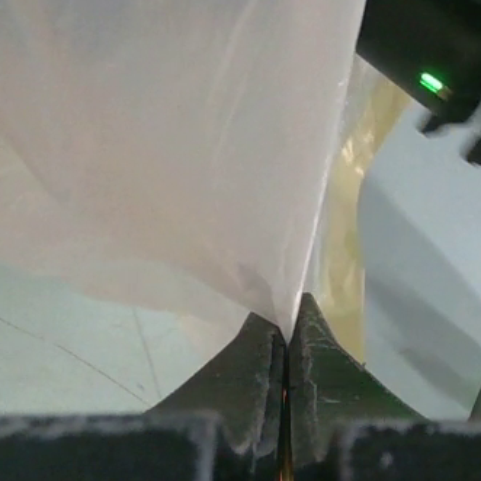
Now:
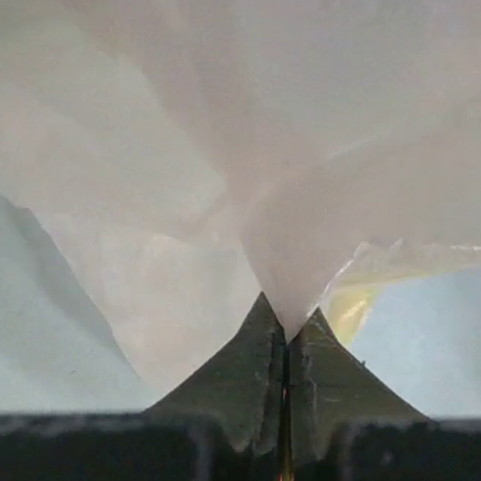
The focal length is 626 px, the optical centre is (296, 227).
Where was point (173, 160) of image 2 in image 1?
[62, 260]
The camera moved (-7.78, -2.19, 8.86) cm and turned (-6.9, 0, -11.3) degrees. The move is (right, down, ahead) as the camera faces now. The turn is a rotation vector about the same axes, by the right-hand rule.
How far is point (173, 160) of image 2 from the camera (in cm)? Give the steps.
Same point in image 1: (62, 260)
Lens distortion: small
With the camera's turn undone = (62, 260) rotated by (6.9, 0, 11.3) degrees = (66, 138)
Shift in x = 66 − 173 = -107 px
Pixels from centre = 66 − 296 = -230 px
Depth = (focal length × move right − pixels from centre × move ahead) ÷ shift = (626 × (-7.78) − (-230) × 8.86) ÷ (-107) = (-4870.28 − (-2037.8)) ÷ (-107) = -2832.48 ÷ (-107) = 26.5 cm
